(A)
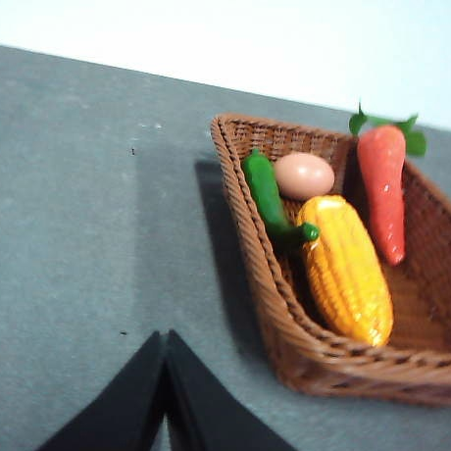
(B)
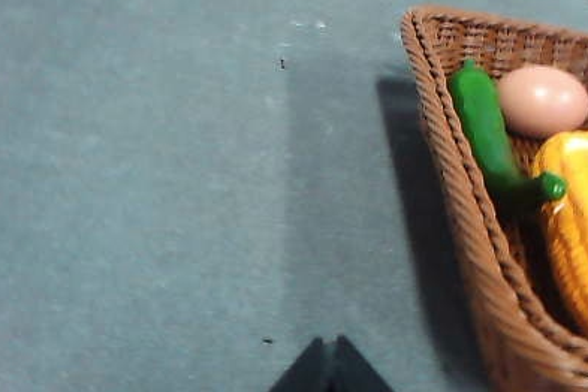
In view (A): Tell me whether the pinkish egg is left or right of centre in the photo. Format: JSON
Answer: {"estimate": "right"}
